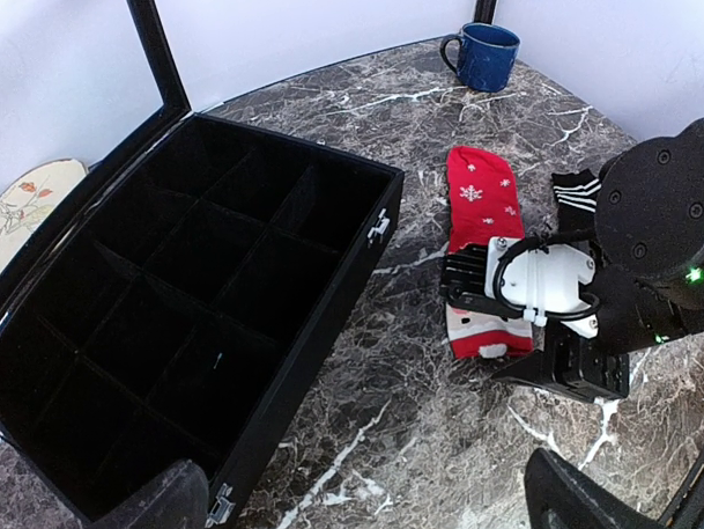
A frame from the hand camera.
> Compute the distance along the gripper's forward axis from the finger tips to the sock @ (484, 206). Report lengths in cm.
33.0 cm forward.
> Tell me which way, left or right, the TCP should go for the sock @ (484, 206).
Pretty sure it's right.
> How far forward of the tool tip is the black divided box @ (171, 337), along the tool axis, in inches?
The black divided box @ (171, 337) is 7.6 in ahead.
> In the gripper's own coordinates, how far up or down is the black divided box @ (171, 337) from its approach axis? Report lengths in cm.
The up/down offset of the black divided box @ (171, 337) from the tool axis, in gripper coordinates, is 8.7 cm down.
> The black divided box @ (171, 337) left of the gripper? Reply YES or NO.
YES.
